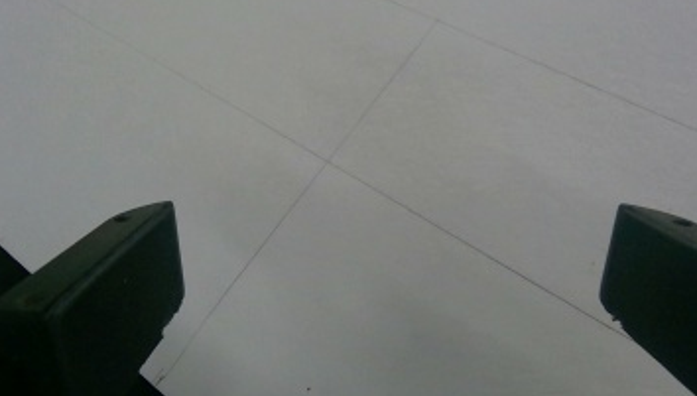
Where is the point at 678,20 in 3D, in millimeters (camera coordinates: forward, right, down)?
(196, 153, -82)

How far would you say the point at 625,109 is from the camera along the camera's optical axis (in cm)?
18.2

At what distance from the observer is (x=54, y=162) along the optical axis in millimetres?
203

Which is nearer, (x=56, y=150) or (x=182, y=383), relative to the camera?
(x=182, y=383)

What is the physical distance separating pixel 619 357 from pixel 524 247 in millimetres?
48

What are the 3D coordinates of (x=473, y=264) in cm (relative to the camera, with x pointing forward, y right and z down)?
(16.4, 4.8, 2.6)

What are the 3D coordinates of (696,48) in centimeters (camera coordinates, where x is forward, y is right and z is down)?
(18.9, 15.6, -6.7)

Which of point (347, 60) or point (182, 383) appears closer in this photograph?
point (182, 383)

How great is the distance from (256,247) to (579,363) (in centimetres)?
12.6

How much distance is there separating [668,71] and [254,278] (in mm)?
199

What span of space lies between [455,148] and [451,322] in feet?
0.236

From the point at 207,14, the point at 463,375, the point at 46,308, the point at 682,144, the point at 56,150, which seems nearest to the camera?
the point at 46,308

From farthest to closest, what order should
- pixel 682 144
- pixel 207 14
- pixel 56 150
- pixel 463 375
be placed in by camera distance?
pixel 207 14, pixel 56 150, pixel 682 144, pixel 463 375

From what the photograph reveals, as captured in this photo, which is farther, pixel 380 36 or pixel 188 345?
pixel 380 36

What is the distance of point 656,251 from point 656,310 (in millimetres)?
11

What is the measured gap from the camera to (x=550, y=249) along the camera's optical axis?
0.534 feet

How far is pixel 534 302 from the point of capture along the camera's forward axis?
156 millimetres

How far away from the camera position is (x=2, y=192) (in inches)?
7.85

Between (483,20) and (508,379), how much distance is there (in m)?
0.161

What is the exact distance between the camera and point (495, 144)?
0.597ft

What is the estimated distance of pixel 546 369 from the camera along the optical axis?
147mm

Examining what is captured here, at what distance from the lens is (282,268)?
171 millimetres

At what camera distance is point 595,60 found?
0.632 feet
